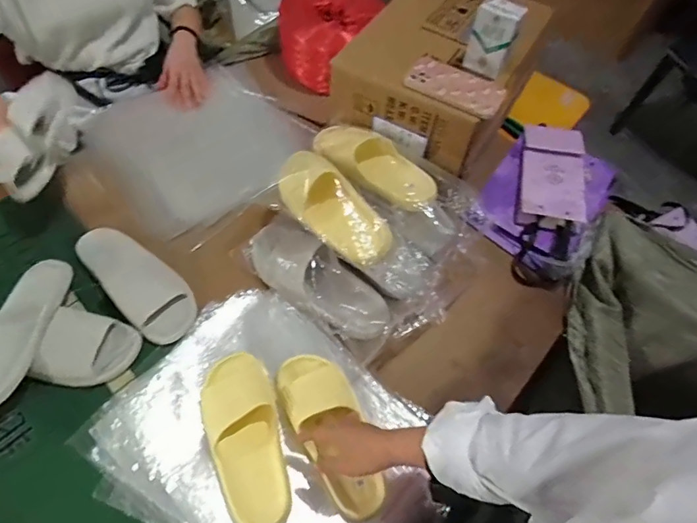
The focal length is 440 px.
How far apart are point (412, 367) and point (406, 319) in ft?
0.269

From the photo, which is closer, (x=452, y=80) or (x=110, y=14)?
(x=452, y=80)

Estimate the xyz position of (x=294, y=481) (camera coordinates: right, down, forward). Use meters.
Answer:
(-0.077, 0.312, 0.633)

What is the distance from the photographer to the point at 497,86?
0.730m

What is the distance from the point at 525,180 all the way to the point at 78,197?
872mm

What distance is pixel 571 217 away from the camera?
81.5 centimetres

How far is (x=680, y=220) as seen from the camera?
3.300ft

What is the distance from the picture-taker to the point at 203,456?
24.96 inches

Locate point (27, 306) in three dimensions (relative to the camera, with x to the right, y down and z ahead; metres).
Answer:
(-0.491, 0.069, 0.682)

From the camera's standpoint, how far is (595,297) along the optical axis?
78.3cm

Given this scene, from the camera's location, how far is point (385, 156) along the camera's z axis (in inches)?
29.97

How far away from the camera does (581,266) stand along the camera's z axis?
0.779 m

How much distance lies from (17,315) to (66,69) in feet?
2.103

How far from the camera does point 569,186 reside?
85.5 cm

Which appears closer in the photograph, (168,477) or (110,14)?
(168,477)

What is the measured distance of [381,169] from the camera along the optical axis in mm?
755

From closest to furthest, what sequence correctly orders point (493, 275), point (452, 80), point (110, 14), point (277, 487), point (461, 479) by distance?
point (461, 479) → point (277, 487) → point (452, 80) → point (493, 275) → point (110, 14)

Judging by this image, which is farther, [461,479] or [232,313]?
[232,313]

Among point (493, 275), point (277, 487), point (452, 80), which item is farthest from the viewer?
point (493, 275)

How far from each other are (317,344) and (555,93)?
2.851 feet

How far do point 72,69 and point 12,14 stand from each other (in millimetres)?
142

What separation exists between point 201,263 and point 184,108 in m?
0.401

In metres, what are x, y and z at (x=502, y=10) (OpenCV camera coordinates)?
(0.227, -0.368, 0.653)
